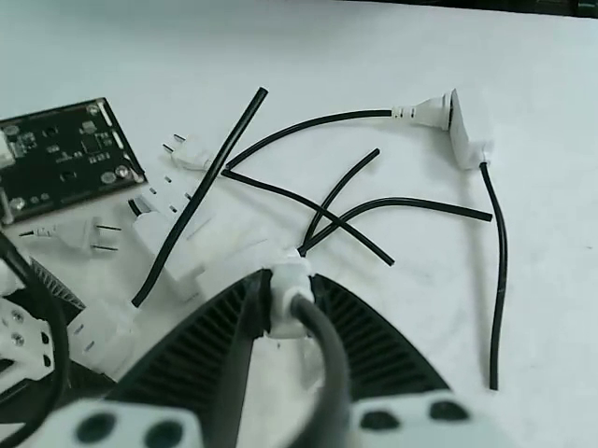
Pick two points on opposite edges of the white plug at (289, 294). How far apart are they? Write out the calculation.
Actual span ≈ 1.3 cm
Endpoints: (271, 294), (313, 295)
Span in the image = √((313 - 271)² + (295 - 294)²) = 42 px
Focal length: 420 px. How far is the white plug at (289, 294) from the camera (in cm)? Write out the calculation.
Distance = focal length × actual span / span in the image = 420 × 1.3 / 42 = 13.0 cm
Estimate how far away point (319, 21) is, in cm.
37.8
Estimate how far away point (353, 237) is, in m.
0.26
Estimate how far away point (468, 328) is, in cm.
22.2
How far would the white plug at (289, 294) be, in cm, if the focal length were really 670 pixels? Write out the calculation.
Distance = focal length × actual span / span in the image = 670 × 1.3 / 42 = 20.7 cm
